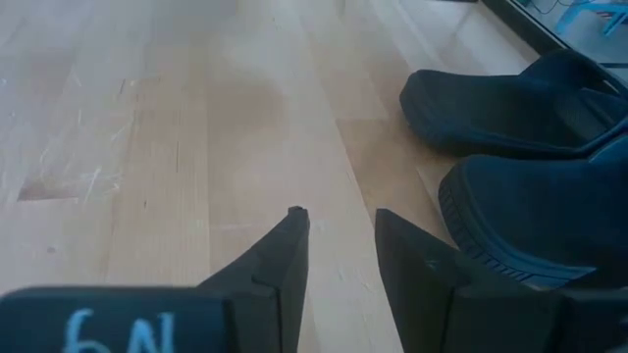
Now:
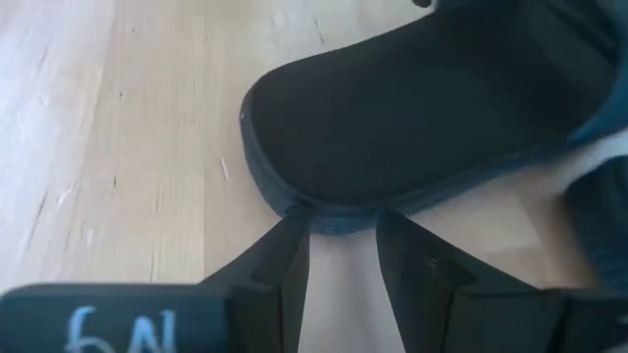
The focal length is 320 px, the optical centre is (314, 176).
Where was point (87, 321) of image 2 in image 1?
on the gripper
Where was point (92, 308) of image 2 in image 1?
on the gripper
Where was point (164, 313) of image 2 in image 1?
on the gripper
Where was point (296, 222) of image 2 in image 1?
on the gripper
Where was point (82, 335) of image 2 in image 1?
on the gripper
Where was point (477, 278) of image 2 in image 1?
on the gripper
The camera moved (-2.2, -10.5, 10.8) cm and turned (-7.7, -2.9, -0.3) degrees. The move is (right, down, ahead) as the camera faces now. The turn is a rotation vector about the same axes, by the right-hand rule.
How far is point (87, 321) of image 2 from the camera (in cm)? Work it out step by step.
Match in image 1: it moves with the camera, so can't triangulate
Estimated depth: about 3.6 cm
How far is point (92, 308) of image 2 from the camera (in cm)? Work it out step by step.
Match in image 1: it moves with the camera, so can't triangulate
Estimated depth: about 3.5 cm
